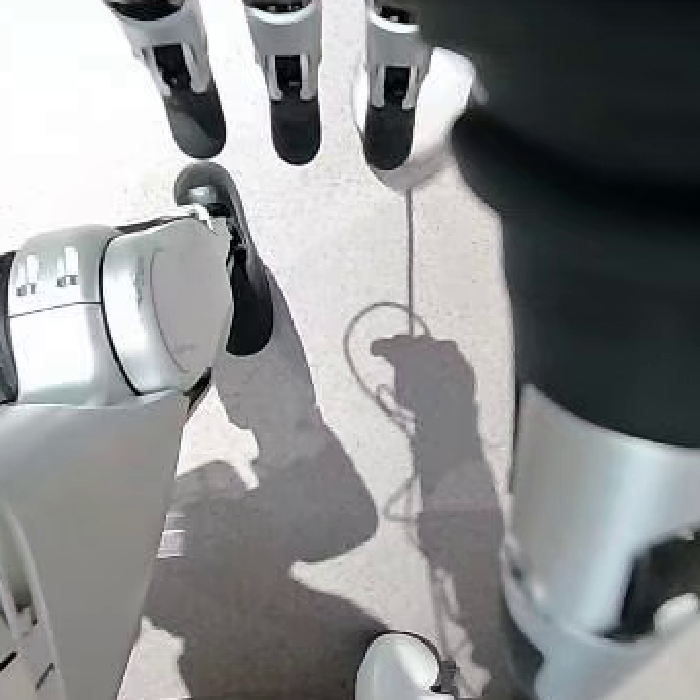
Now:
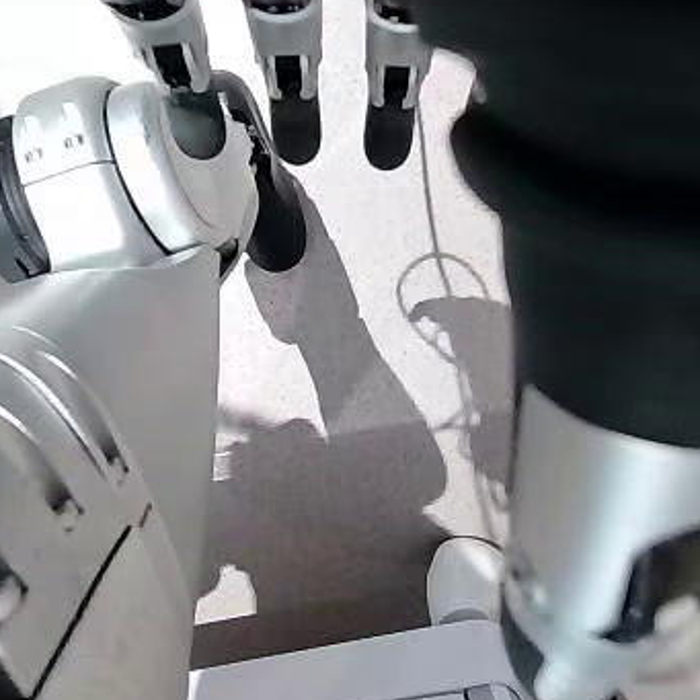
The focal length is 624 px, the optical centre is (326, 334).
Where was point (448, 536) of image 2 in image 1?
[383, 631]
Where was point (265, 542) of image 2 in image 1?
[198, 626]
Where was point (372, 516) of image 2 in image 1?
[309, 605]
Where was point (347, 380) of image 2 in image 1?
[298, 463]
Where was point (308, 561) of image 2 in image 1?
[240, 648]
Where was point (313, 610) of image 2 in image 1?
out of view
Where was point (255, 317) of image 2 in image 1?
[213, 396]
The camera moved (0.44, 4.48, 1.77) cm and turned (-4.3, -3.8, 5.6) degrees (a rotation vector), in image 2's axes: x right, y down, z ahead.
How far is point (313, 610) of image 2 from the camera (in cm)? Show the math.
Same point in image 1: out of view, so can't triangulate
Estimated depth ≈ 76.5 cm
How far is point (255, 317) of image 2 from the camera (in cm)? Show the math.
Same point in image 1: (213, 396)
Lens distortion: small
Corrected for the turn = (213, 396) rotated by (4.3, 3.8, -5.6) degrees = (260, 357)
Parallax in y = 357 - 317 = 40 px
Pixels from centre = 357 - 334 = 23 px
Depth = (focal length × move down - pixels from centre × move ahead) / parallax = (624 × 4.48 - 23 × 1.77) / 40 = (2795.52 - 40.71) / 40 = 2754.81 / 40 = 68.9 cm
